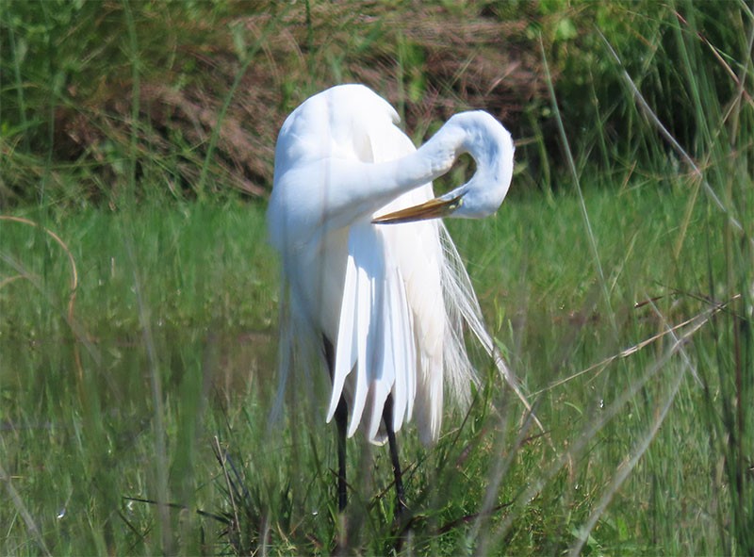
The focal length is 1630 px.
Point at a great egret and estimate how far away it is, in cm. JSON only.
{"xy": [373, 262], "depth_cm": 213.1}
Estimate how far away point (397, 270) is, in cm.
218.0
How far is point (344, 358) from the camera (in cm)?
210.4
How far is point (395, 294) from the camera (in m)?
2.16
